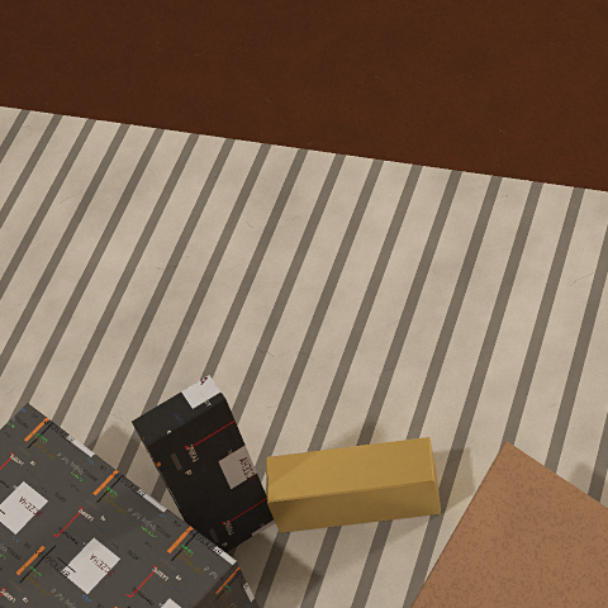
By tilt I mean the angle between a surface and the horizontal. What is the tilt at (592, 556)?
26°
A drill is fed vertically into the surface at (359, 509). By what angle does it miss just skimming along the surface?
0°
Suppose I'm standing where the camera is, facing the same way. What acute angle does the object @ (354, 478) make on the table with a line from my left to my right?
2°
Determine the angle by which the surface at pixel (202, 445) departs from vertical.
0°
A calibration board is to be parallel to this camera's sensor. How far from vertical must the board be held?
53°
